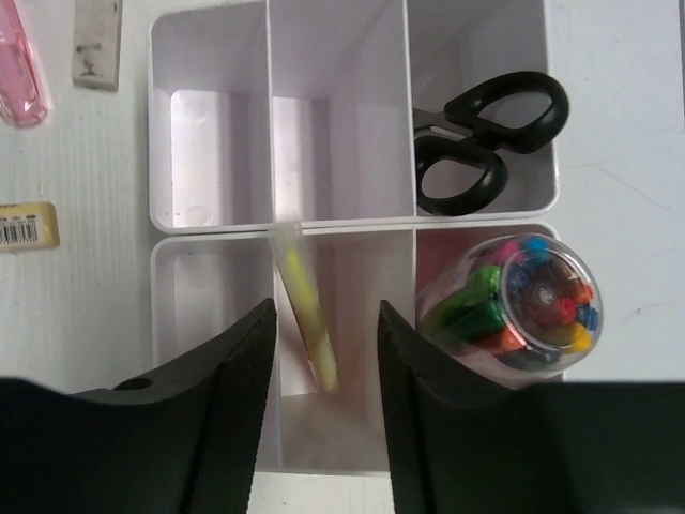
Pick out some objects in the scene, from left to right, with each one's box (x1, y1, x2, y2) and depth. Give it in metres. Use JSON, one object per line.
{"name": "beige eraser", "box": [0, 202, 60, 252], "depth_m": 0.209}
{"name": "beige eraser", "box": [72, 0, 122, 92], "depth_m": 0.221}
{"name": "white plastic organizer", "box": [150, 0, 558, 474], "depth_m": 0.177}
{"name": "yellow highlighter", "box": [271, 223, 338, 392], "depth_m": 0.165}
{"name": "black scissors", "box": [413, 72, 569, 216], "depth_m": 0.169}
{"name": "clear jar of markers", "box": [417, 235, 603, 388], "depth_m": 0.122}

